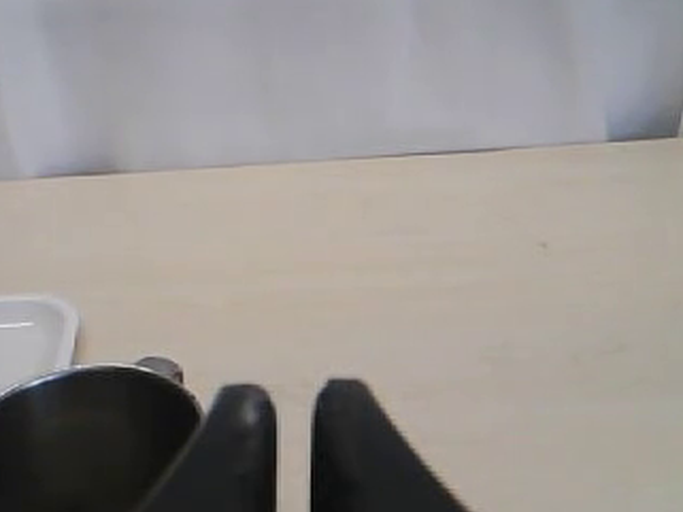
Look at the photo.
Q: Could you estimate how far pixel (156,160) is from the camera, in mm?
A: about 733 millimeters
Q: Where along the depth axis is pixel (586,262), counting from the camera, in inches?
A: about 24.3 inches
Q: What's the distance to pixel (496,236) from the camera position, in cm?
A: about 64.4 centimeters
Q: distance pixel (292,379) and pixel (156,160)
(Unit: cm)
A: about 27.7 centimeters
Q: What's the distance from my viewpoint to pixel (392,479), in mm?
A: about 93 millimeters
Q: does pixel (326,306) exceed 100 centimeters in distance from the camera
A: no
